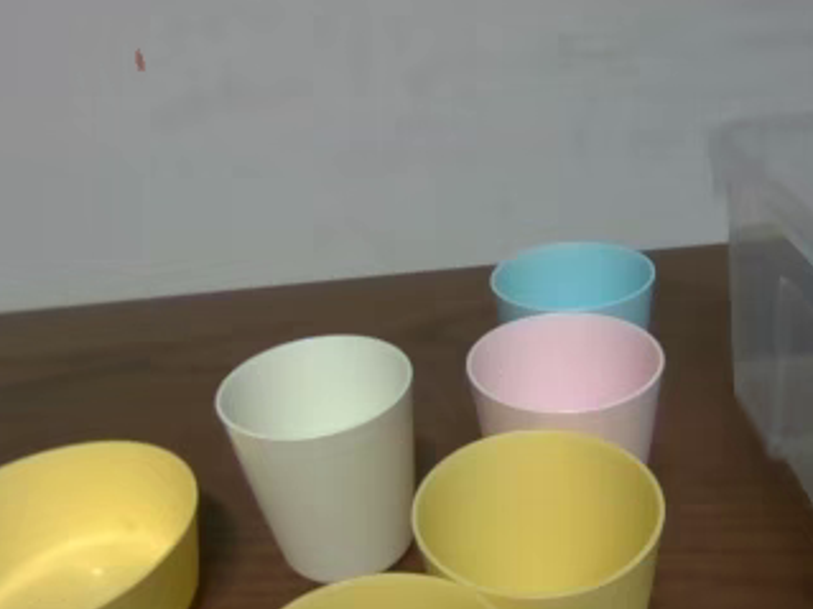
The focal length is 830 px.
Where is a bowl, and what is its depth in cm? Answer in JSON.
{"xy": [44, 561], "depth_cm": 36.8}
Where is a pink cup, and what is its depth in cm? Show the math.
Pixel: (564, 368)
Edges: (467, 362), (658, 393)
Size in pixels = √((658 - 467)² + (393 - 362)²) = 193 px
Actual size ≈ 7.7 cm
Distance from the camera = focal length · actual size / size in pixels = 830 · 7.7 / 193 = 33.1 cm
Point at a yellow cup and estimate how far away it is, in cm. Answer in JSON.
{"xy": [541, 503], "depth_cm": 29.3}
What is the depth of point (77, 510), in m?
0.373
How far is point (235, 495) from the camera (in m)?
0.404
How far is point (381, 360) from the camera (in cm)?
34.4
